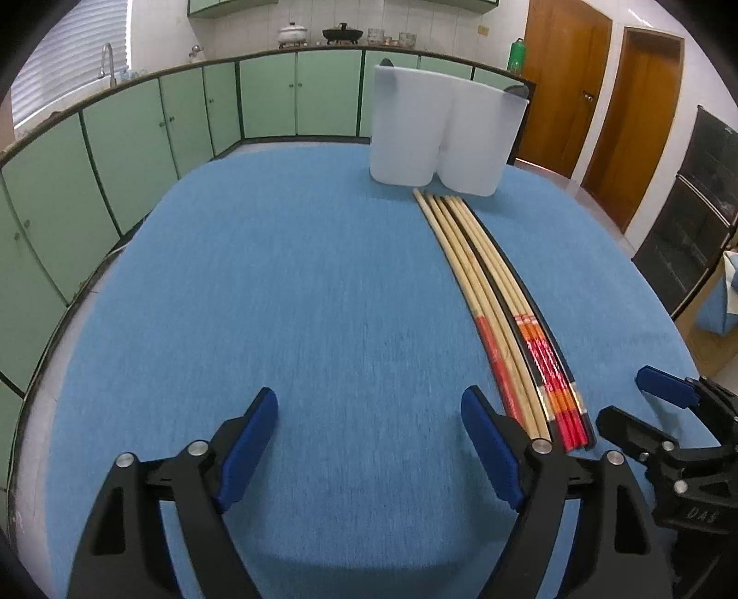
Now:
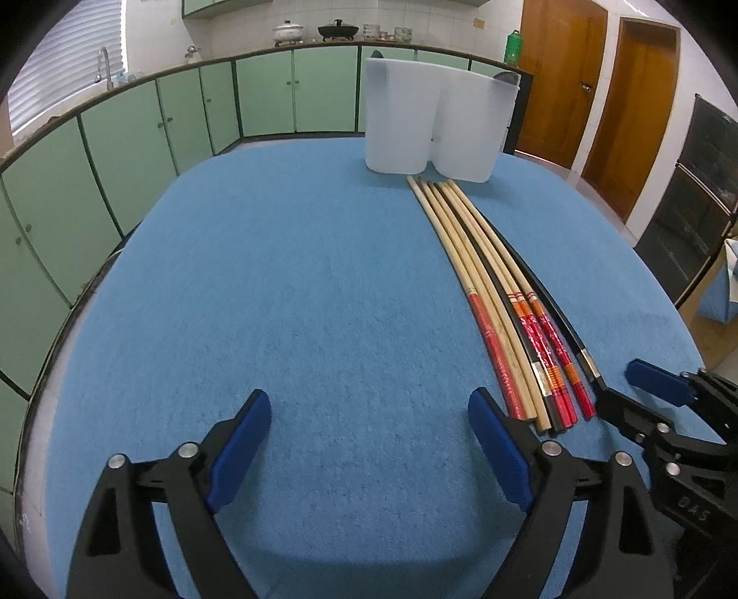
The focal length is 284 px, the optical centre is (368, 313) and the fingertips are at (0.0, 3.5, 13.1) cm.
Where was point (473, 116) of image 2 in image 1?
[481, 129]
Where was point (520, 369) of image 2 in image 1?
[526, 394]
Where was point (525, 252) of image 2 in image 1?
[528, 270]
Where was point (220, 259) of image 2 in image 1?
[223, 269]
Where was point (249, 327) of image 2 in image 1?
[251, 351]
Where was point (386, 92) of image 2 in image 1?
[395, 102]
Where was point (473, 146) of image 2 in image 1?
[480, 159]
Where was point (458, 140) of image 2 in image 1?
[464, 153]
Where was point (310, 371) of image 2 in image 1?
[313, 394]
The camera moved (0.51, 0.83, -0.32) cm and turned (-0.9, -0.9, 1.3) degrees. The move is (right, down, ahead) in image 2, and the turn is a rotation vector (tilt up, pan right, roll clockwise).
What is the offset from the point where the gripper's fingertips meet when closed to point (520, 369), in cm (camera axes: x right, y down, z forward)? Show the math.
Same point in image 1: (526, 394)
Lens distortion: too large to triangulate
Estimated depth: about 12.9 cm
Right of the camera: about 7.8 cm
Down from the camera: about 2.9 cm
Offset = (right, down, depth) - fingertips = (7.8, 2.9, 12.9) - (0.0, 3.5, 13.1) = (7.8, -0.6, -0.2) cm
Would closing now pinch that exact spot? no
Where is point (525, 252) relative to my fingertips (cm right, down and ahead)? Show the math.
Same point in image 1: (528, 270)
Lens distortion: too large to triangulate
Estimated depth: about 19.7 cm
Right of the camera: about 12.5 cm
Down from the camera: about -4.8 cm
Offset = (right, down, depth) - fingertips = (12.5, -4.8, 19.7) - (0.0, 3.5, 13.1) = (12.5, -8.3, 6.6) cm
Would closing now pinch that exact spot? no
